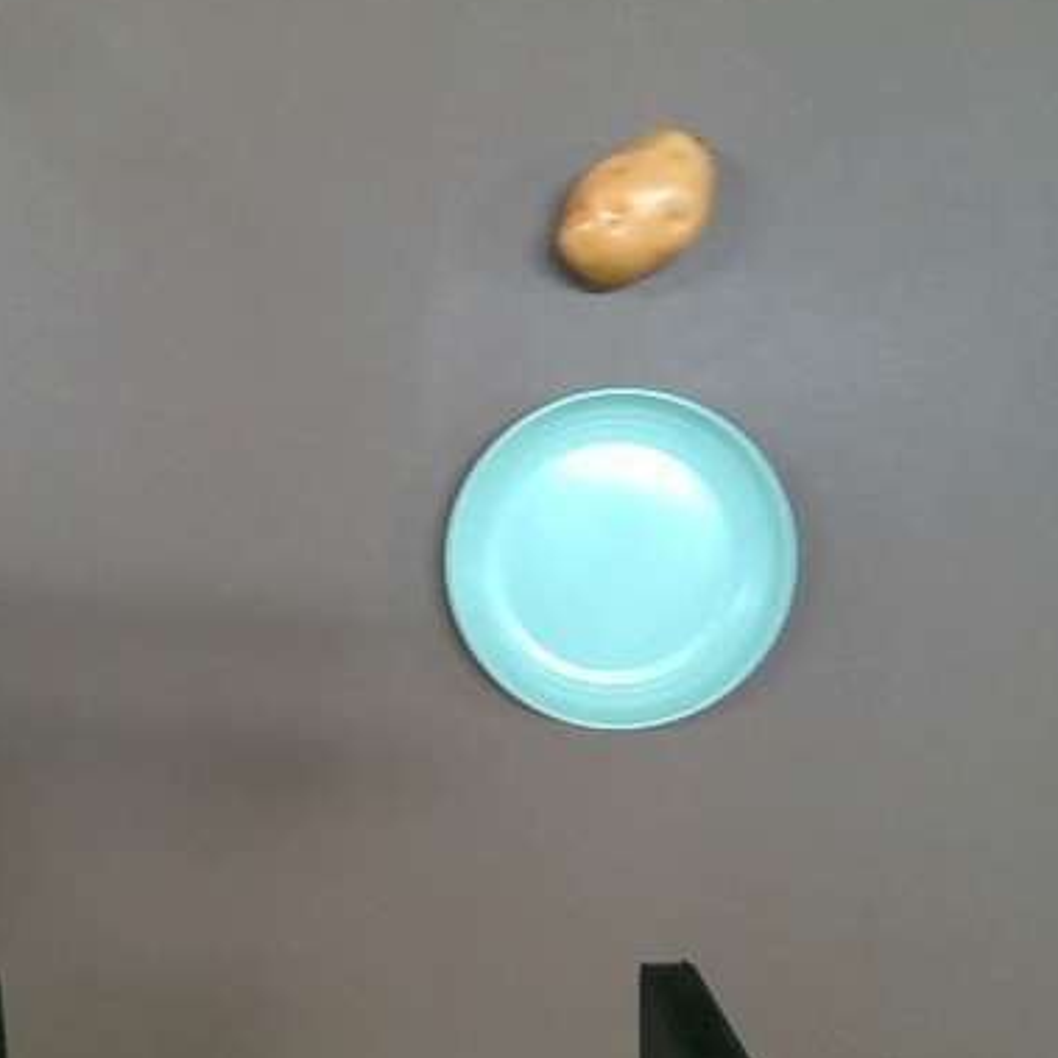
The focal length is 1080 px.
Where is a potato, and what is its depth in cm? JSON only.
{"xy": [640, 207], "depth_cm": 57.4}
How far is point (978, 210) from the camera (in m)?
0.607
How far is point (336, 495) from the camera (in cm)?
65.8
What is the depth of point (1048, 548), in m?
0.625
